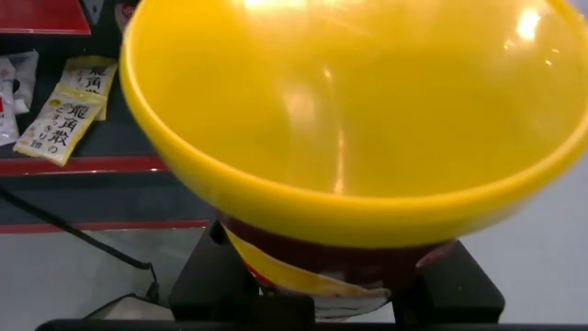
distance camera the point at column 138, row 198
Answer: 1.055 m
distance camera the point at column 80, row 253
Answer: 1.051 m
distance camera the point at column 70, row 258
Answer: 1.042 m
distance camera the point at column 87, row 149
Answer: 0.703 m
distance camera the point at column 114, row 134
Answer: 0.724 m
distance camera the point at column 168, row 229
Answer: 1.106 m
